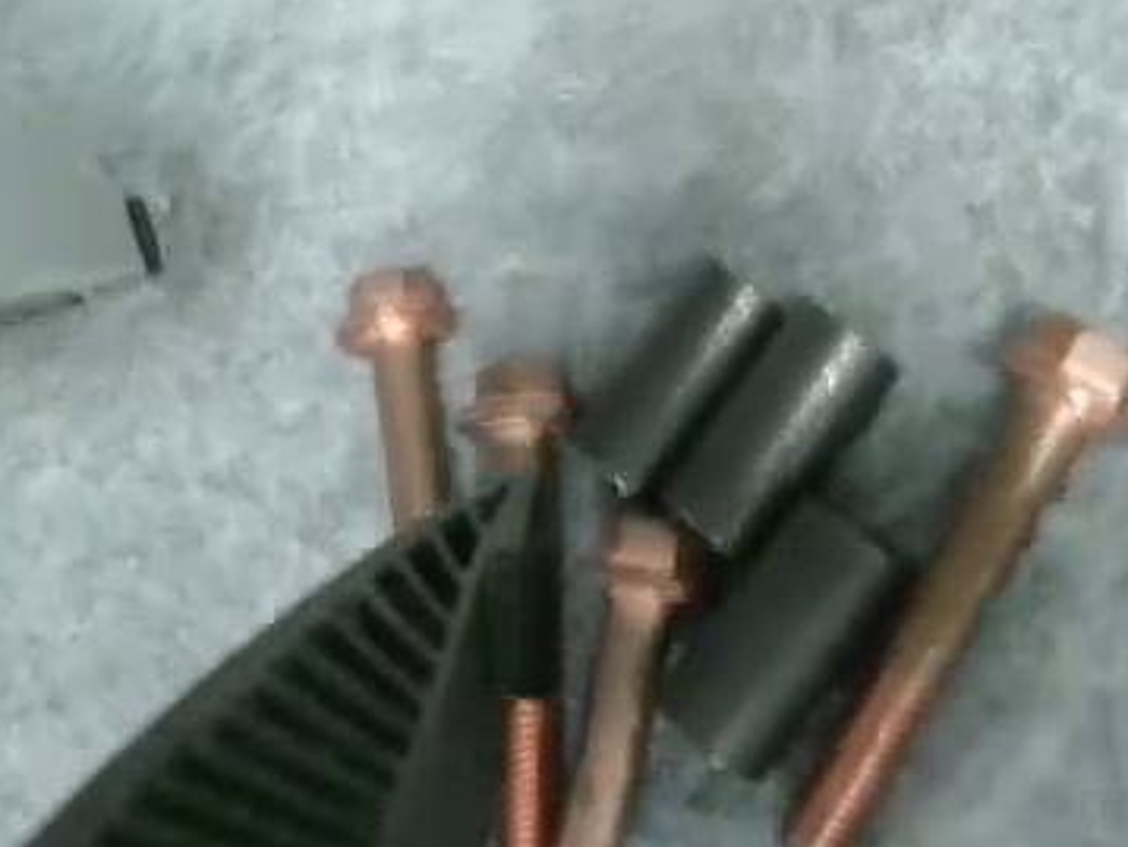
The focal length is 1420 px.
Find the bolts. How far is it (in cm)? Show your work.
Position in the image: (962, 543)
Edge pixels: (871, 814), (1092, 329)
Size in the image = sqrt((1092 - 871)^2 + (814 - 329)^2) = 533 px
Actual size: about 6.5 cm
Depth = focal length * actual size / size in the image = 1420 * 6.5 / 533 = 17.3 cm
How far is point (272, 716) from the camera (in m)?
0.094
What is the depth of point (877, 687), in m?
0.176
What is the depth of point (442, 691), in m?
0.099
